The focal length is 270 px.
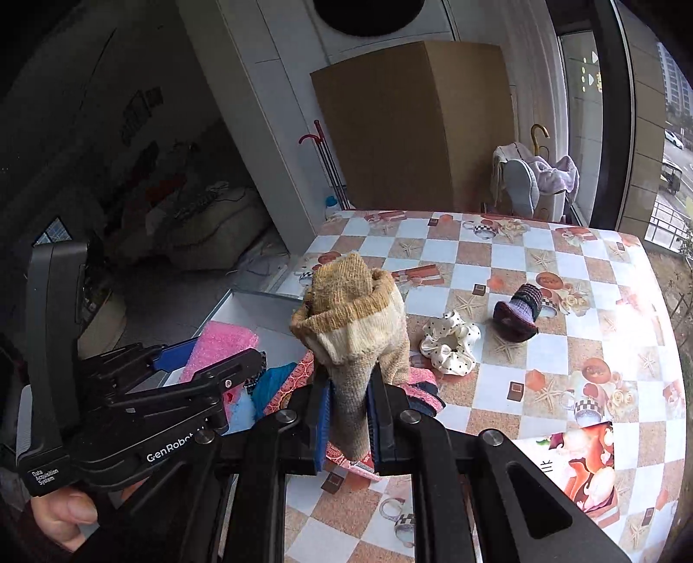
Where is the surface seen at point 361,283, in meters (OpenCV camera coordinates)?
(0.005, -0.005, 0.103)

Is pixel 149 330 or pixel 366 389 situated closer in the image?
pixel 366 389

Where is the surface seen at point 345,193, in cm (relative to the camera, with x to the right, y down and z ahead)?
(-1.6, -56.5, 139.7)

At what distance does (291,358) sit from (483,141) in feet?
3.659

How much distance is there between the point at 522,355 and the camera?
11.72 inches

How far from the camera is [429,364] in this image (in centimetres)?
33.6

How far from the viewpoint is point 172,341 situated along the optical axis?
139.7 cm

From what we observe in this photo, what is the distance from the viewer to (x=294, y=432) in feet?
0.241

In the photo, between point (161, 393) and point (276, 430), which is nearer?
point (276, 430)

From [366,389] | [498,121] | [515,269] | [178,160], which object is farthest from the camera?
[178,160]

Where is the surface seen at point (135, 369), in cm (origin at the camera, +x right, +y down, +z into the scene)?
(-15.0, 5.2, 13.9)

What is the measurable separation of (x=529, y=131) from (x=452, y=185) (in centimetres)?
44.1

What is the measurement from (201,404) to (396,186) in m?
1.235

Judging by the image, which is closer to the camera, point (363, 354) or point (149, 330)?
point (363, 354)

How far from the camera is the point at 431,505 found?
0.141 feet

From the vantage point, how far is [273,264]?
5.364ft

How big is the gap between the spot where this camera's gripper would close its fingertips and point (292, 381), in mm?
92

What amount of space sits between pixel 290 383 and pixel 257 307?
0.241 metres

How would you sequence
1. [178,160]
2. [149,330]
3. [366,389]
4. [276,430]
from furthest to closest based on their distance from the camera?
[178,160] > [149,330] > [366,389] > [276,430]

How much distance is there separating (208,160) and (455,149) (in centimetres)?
197.4

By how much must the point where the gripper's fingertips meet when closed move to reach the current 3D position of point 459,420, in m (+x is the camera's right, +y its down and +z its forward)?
(0.129, 0.110, 0.143)

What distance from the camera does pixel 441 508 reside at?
42 mm

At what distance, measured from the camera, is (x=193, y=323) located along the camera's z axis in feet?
4.785

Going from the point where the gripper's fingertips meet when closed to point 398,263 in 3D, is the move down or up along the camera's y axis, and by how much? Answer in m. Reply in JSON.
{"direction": "up", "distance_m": 0.096}

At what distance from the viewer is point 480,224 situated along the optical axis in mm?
490

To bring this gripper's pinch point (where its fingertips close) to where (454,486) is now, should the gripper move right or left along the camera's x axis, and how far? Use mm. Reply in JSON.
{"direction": "right", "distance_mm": 24}

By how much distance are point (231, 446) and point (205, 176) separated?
2.438 metres
